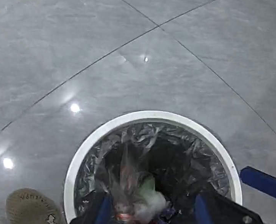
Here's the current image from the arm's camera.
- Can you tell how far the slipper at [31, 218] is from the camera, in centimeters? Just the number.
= 41.3
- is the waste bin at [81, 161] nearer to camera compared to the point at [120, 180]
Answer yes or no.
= Yes.
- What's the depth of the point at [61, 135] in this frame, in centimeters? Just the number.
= 57.9
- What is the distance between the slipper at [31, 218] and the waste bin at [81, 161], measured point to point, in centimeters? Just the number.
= 24.7
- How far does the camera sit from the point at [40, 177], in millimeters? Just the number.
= 521
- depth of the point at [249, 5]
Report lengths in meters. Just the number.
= 1.082
